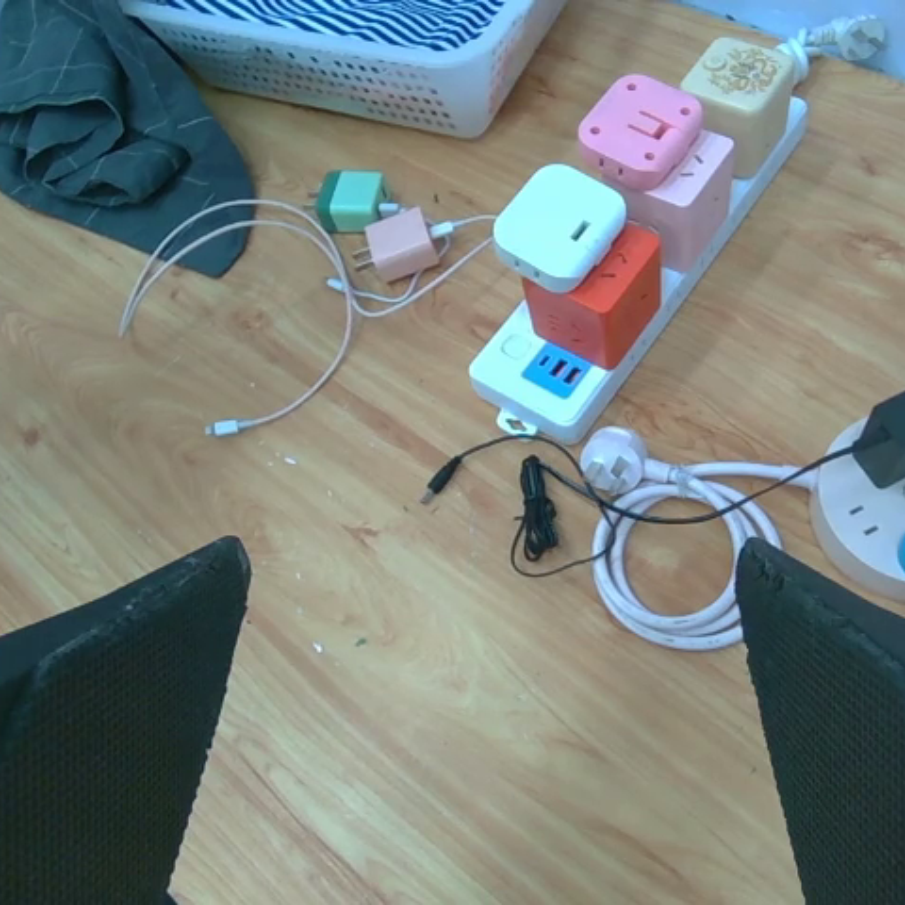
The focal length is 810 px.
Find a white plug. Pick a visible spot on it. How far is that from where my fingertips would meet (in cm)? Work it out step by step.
Where the fingertips would meet: at (490, 554), depth ≈ 14.9 cm
White plug: at (560, 225), depth ≈ 43.4 cm
Ahead = object depth - fingertip depth = 43.4 - 14.9 = 28.5 cm
Right of the fingertips ≈ 2.6 cm
Down from the fingertips ≈ -13.9 cm
Total distance = sqrt(ahead^2 + right^2 + down^2) = sqrt(28.5^2 + 2.6^2 + (-13.9)^2) = 31.8 cm
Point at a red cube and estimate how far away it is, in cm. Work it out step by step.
Position in the image: (594, 312)
Edges: (543, 337), (661, 273)
Span in pixels = sqrt((661 - 543)^2 + (337 - 273)^2) = 134 px
Physical span ≈ 7.7 cm
Depth = focal length * physical span / span in pixels = 810 * 7.7 / 134 = 46.5 cm
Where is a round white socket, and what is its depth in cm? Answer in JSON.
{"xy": [883, 508], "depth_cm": 41.9}
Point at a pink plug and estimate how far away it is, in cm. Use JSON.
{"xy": [640, 131], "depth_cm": 46.2}
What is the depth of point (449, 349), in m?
0.54
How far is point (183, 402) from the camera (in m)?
0.55
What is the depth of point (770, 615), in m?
0.13
